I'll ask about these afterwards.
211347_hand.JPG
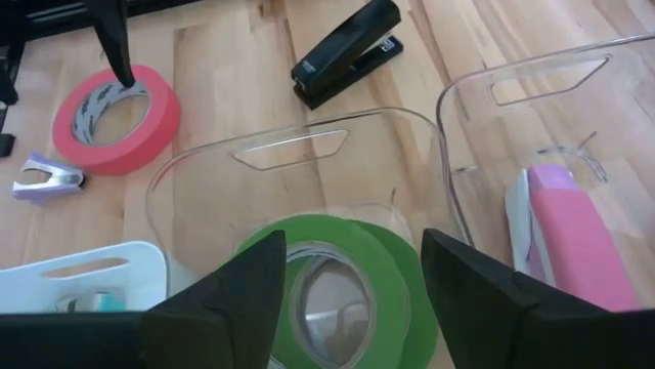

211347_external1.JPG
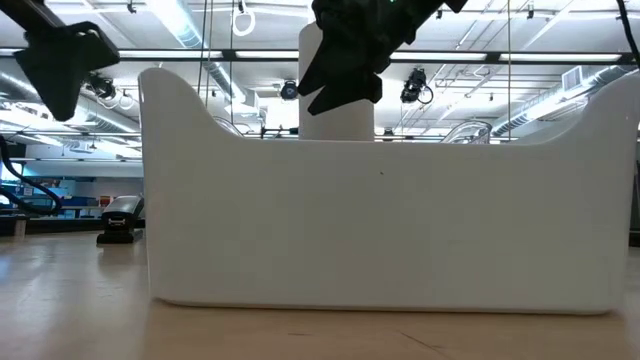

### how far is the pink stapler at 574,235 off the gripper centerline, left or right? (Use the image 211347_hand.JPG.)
right 0.139 metres

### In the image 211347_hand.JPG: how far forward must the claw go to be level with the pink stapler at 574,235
0.079 metres

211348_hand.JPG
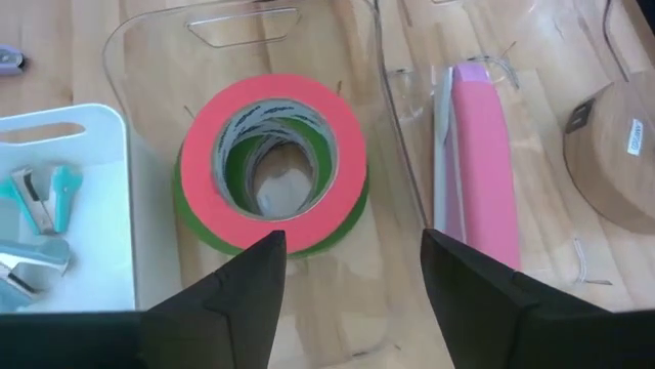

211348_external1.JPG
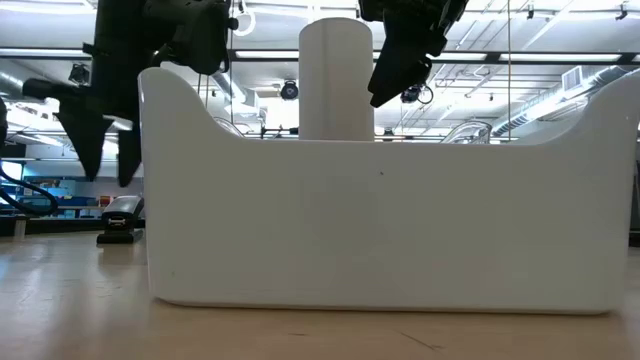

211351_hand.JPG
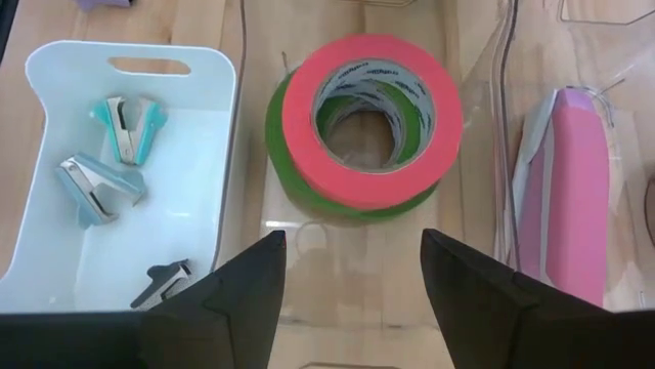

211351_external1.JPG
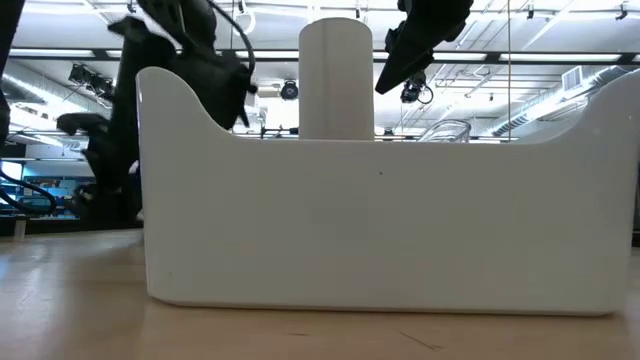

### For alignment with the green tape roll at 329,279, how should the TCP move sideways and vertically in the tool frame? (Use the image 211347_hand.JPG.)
left 0.007 metres, down 0.102 metres

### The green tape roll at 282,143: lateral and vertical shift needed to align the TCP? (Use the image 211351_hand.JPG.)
left 0.041 metres, up 0.002 metres

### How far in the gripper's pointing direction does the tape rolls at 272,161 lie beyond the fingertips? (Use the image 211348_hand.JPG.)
0.184 metres

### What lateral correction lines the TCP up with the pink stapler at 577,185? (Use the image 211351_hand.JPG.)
right 0.160 metres

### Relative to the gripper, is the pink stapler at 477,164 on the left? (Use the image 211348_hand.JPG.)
no

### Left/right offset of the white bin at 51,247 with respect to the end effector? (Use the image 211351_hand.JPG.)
left 0.207 metres

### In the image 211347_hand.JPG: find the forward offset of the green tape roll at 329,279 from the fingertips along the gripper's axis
0.121 metres

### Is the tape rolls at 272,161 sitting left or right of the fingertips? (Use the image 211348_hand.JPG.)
left

